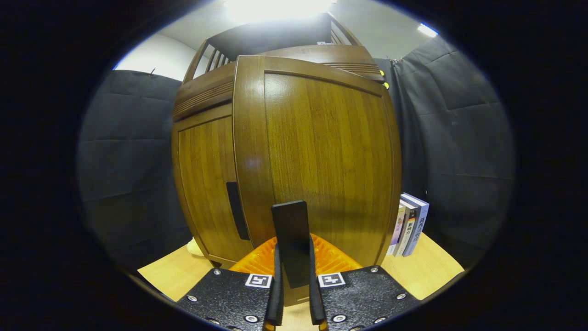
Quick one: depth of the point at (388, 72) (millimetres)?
721mm
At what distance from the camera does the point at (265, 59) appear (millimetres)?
137mm
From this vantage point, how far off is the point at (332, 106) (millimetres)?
176mm
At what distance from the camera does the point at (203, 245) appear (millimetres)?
326mm
